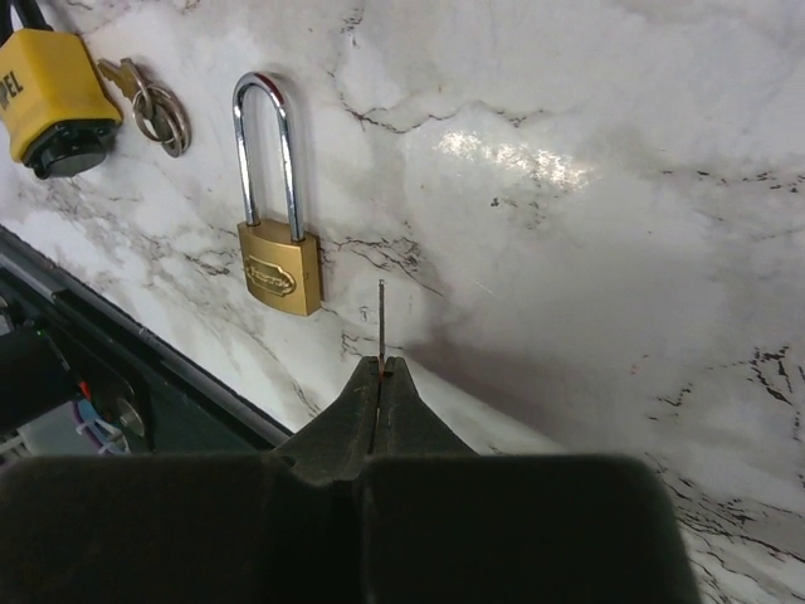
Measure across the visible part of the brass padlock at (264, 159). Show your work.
Physical size ≈ 7.4 cm
Edge pixels: (250, 72), (290, 313)
Size in the image = √((290 - 250)² + (313 - 72)²) = 244 px
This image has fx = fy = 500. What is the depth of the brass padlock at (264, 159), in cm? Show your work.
Depth = focal length × physical size / size in the image = 500 × 7.4 / 244 = 15.2 cm
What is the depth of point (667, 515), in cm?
3.2
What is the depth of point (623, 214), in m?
0.102
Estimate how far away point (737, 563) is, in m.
0.122
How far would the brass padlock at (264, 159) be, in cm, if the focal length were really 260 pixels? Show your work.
Depth = focal length × physical size / size in the image = 260 × 7.4 / 244 = 7.9 cm
